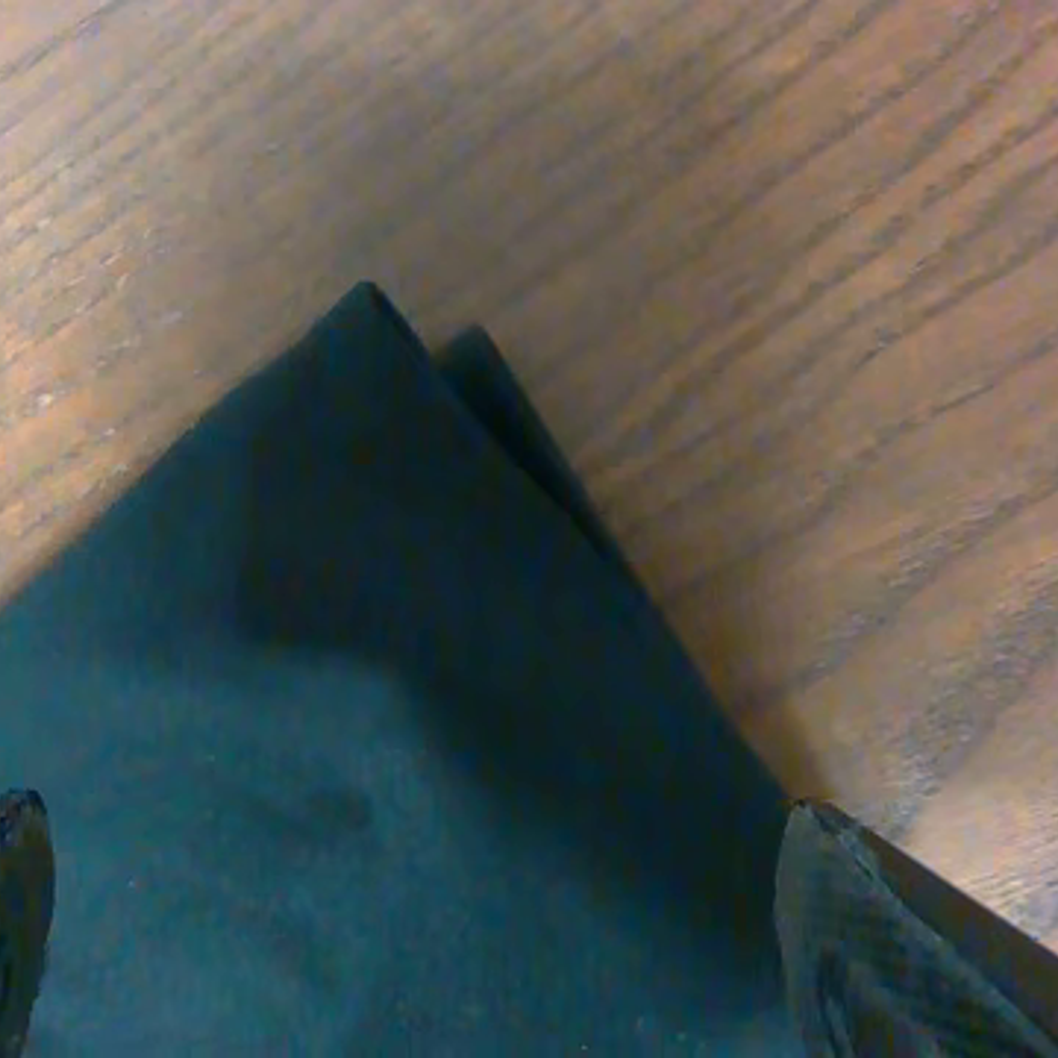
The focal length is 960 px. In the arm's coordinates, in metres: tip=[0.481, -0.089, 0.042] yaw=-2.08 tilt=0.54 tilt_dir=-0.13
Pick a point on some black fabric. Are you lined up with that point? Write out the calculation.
Black fabric: pixel (336, 692)
Spot straight below the gripper: (483, 784)
Error right in the picture ≈ -0.022 m
Error up in the picture ≈ 0.013 m
Picture right, in the arm's axes = (cos(yaw), sin(yaw)) = (cos(-2.08), sin(-2.08)) = (-0.487, -0.873)
Picture up, in the arm's axes = (-sin(yaw), cos(yaw)) = (0.873, -0.487)
Move = error right * picture right + error up * picture up = -0.022 * (-0.487, -0.873) + 0.013 * (0.873, -0.487) = (0.022, 0.013) m
New position = tip + move = (0.481, -0.089) + (0.022, 0.013) = (0.503, -0.076) m
Length of the move = sqrt(0.022^2 + 0.013^2) = 0.026 m
Lined up (within 0.02 m)? 0.026 >= 0.02, so no
